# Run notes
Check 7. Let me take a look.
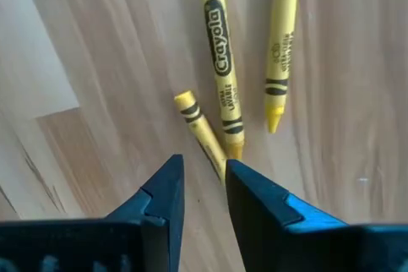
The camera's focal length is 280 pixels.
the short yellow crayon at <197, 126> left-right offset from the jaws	left by 0.5 centimetres
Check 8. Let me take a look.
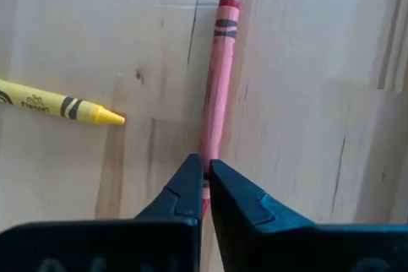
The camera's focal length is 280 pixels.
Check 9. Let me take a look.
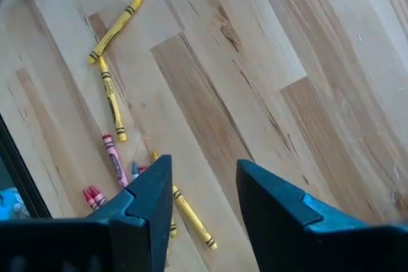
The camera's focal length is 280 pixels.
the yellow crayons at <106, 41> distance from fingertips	23.4 centimetres
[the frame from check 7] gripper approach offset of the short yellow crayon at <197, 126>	2.5 centimetres
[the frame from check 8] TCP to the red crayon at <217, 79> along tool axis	1.2 centimetres
